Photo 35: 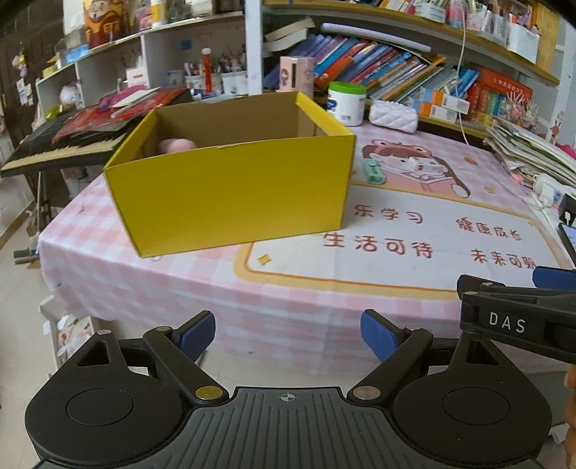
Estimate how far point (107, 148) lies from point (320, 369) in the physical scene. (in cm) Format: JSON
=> {"estimate_cm": 66.3}
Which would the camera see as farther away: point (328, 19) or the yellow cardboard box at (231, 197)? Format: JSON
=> {"estimate": "point (328, 19)"}
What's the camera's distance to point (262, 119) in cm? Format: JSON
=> {"estimate_cm": 40.2}
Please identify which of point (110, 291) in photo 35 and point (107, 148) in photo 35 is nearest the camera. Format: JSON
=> {"estimate": "point (110, 291) in photo 35"}
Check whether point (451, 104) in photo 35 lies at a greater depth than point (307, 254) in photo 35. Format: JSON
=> {"estimate": true}
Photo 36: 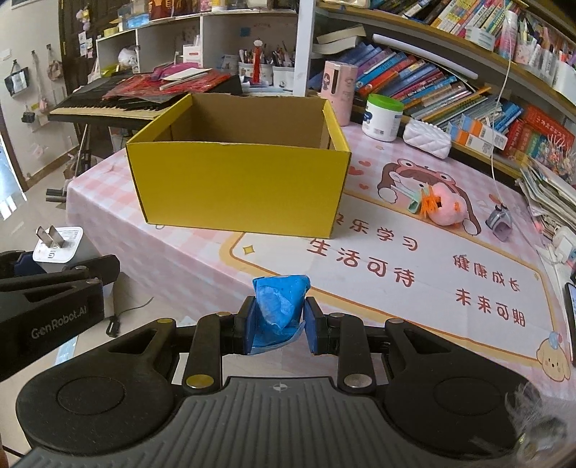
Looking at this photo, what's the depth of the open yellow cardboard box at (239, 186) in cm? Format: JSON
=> {"estimate_cm": 28.2}
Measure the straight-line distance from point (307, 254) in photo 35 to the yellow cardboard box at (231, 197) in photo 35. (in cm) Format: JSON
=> {"estimate_cm": 10.1}
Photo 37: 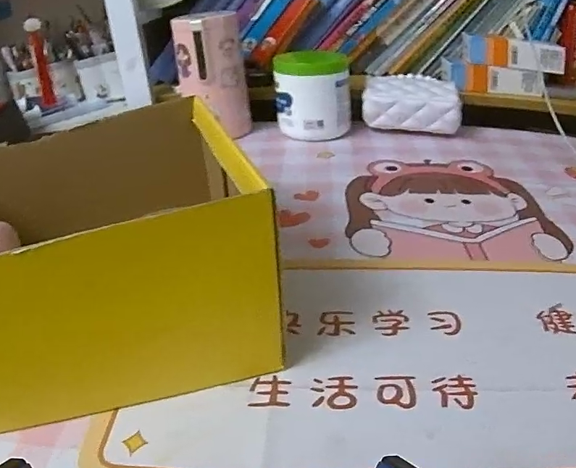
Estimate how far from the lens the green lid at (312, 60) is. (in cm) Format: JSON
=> {"estimate_cm": 65.2}
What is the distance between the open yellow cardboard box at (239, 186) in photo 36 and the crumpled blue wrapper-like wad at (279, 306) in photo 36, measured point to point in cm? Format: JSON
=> {"estimate_cm": 17.8}
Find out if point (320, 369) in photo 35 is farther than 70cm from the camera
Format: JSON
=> {"estimate": false}
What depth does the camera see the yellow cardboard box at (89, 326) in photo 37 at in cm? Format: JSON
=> {"estimate_cm": 26.4}
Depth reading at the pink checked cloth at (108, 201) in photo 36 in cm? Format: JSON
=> {"estimate_cm": 36.2}
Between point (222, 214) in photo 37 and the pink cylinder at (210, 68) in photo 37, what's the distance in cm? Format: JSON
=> {"estimate_cm": 43.3}
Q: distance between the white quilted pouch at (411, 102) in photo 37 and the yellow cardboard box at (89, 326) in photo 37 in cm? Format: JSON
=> {"estimate_cm": 51.5}
